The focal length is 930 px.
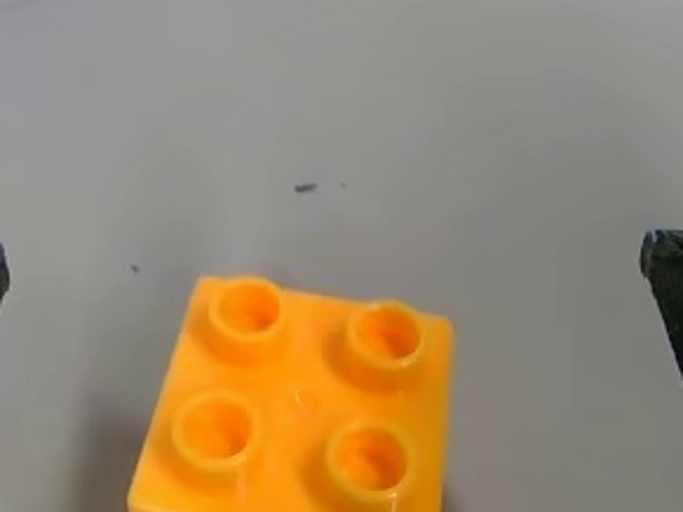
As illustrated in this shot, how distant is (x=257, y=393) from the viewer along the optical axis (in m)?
0.111

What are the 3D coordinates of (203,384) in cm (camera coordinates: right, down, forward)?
(-1.7, 1.5, 11.1)

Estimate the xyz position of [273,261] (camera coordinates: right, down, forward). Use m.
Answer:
(-0.013, 0.001, 0.170)

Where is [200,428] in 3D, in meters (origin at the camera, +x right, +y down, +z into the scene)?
(-0.016, 0.020, 0.106)

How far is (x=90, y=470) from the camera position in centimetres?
13.5

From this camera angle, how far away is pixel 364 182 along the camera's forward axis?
0.614 ft

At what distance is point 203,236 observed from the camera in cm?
17.3

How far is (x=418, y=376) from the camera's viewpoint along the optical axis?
4.49 inches

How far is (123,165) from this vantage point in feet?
0.604

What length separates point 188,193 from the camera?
18.0 cm

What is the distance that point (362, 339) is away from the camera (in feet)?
0.374

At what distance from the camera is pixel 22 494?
13.1cm
